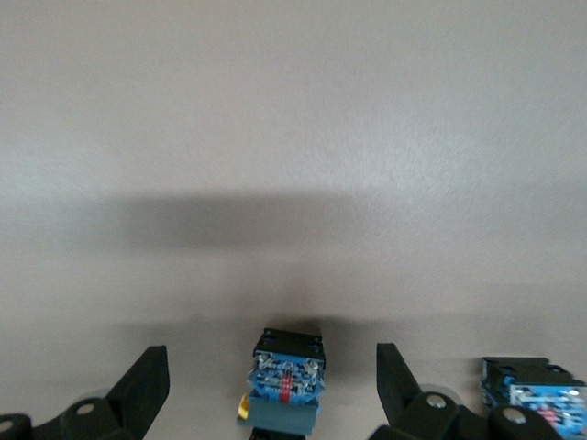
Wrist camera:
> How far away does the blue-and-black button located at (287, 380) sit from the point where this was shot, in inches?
6.5 in.
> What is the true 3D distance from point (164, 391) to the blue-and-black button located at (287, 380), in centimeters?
5.4 cm.
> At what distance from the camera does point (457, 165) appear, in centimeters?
17.7 cm.
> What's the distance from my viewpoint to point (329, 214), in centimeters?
18.3 cm.
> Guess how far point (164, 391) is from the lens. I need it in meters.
0.147 m.
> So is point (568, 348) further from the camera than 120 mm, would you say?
Yes.
